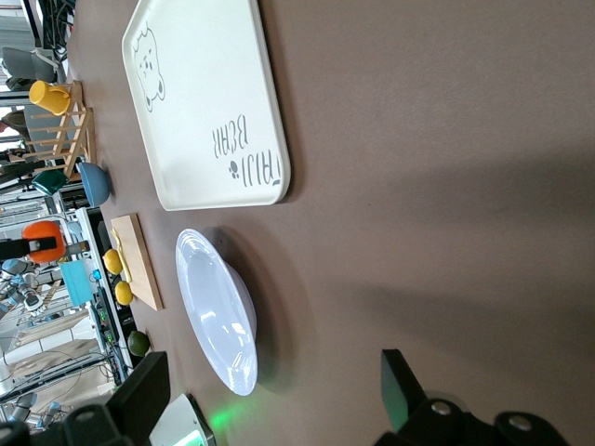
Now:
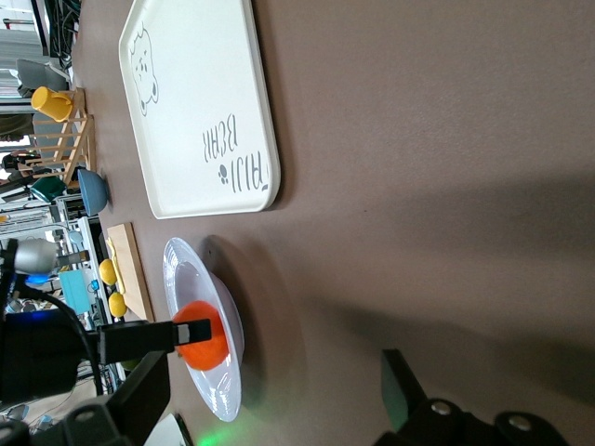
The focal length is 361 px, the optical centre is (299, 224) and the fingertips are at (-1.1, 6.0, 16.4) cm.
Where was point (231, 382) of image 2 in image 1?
[246, 360]
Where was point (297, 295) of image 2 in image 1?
[309, 279]
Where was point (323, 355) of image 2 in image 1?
[333, 332]
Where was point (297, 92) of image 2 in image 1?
[305, 96]
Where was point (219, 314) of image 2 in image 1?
[234, 298]
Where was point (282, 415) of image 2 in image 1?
[295, 388]
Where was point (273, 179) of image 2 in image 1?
[284, 176]
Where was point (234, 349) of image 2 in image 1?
[250, 330]
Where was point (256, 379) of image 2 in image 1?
[268, 356]
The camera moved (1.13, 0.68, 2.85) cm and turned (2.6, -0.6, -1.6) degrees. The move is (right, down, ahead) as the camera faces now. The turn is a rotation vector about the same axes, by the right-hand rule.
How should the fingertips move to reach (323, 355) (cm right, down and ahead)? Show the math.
In image 1: (333, 332)
Lens distortion: small
Without the rotation = (333, 332) rotated by (-2.6, 0.6, 1.6) degrees = (334, 351)
Disparity in x = 334 - 323 = 11 px
Pixels from centre = 334 - 299 = 35 px
Depth = (focal length × move right - pixels from centre × move ahead) / disparity = (361 × 1.13 - 35 × 2.85) / 11 = (407.93 - 99.75) / 11 = 308.18 / 11 = 28.0 cm
Right of the camera = (x - centre x) × depth / focal length = (323 - 299) × 28.0 / 361 = 1.9 cm
Down from the camera = (y - centre y) × depth / focal length = (355 - 224) × 28.0 / 361 = 10.2 cm
From the fingertips = (right, down, depth) - fingertips = (1.9, 10.2, 28.0) - (-1.1, 6.0, 16.4) = (3.0, 4.2, 11.6) cm
Between the fingers? no
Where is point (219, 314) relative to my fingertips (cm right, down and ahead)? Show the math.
In image 1: (234, 298)
Lens distortion: small
Without the rotation = (234, 298) rotated by (-2.6, 0.6, 1.6) degrees = (235, 313)
Disparity in x = 235 - 219 = 16 px
Pixels from centre = 235 - 299 = -64 px
Depth = (focal length × move right - pixels from centre × move ahead) / disparity = (361 × 1.13 - (-64) × 2.85) / 16 = (407.93 - (-182.4)) / 16 = 590.33 / 16 = 36.9 cm
Right of the camera = (x - centre x) × depth / focal length = (219 - 299) × 36.9 / 361 = -8.2 cm
Down from the camera = (y - centre y) × depth / focal length = (314 - 224) × 36.9 / 361 = 9.2 cm
From the fingertips = (right, down, depth) - fingertips = (-8.2, 9.2, 36.9) - (-1.1, 6.0, 16.4) = (-7.1, 3.2, 20.5) cm
Between the fingers? no
